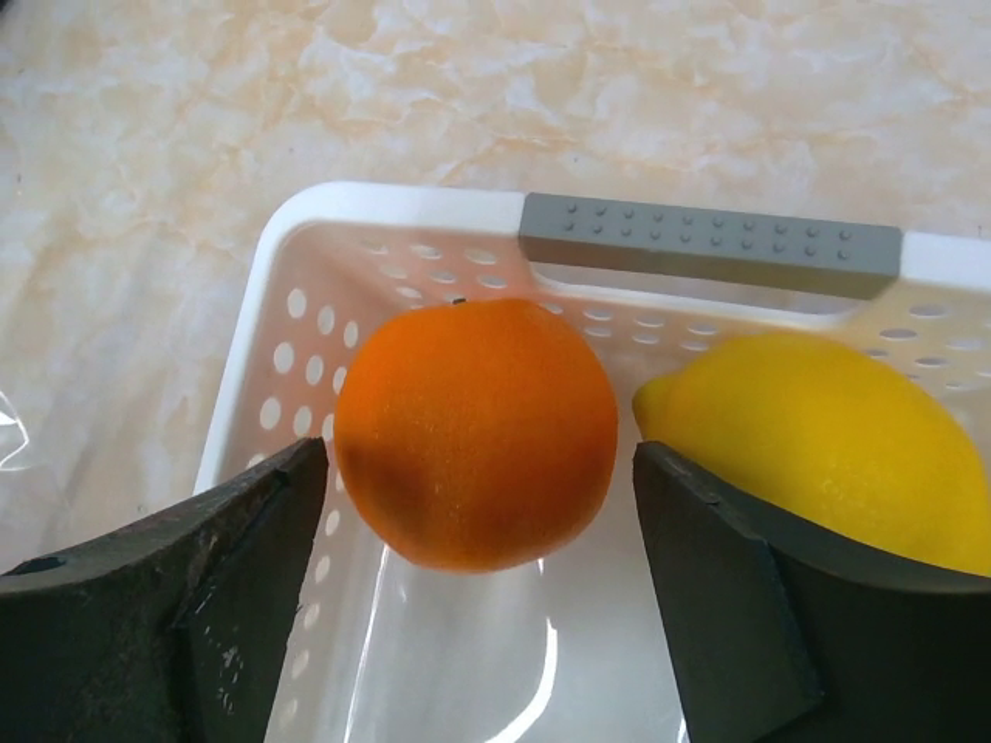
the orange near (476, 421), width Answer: 0.071 meters.
